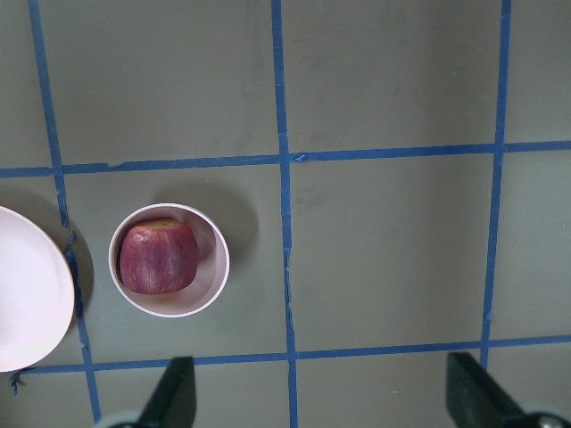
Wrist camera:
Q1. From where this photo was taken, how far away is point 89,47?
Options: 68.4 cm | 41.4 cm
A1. 41.4 cm

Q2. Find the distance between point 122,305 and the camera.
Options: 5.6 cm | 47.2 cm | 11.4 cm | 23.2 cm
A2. 47.2 cm

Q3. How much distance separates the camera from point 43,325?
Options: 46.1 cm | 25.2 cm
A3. 46.1 cm

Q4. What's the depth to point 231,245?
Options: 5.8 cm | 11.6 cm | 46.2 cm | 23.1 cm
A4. 46.2 cm

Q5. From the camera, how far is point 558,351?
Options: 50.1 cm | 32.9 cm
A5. 50.1 cm

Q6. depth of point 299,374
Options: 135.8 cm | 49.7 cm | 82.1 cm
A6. 49.7 cm

